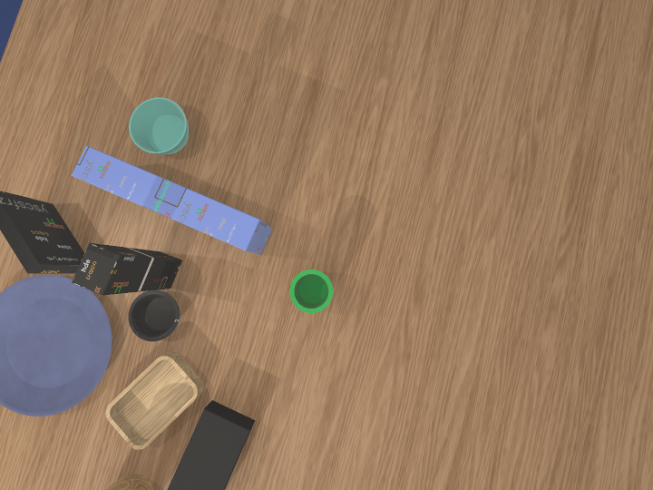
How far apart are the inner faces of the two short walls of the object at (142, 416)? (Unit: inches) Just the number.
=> 4
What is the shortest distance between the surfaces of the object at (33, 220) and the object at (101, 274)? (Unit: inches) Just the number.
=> 3
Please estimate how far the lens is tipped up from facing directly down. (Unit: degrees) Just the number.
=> 5
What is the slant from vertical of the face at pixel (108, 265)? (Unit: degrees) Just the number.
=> 89
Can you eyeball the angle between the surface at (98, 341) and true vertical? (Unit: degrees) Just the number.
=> 72
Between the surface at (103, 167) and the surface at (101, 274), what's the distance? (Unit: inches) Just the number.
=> 5
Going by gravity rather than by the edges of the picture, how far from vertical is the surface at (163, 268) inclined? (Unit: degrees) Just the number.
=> 0
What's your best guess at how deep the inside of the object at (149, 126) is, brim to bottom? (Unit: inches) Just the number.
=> 1
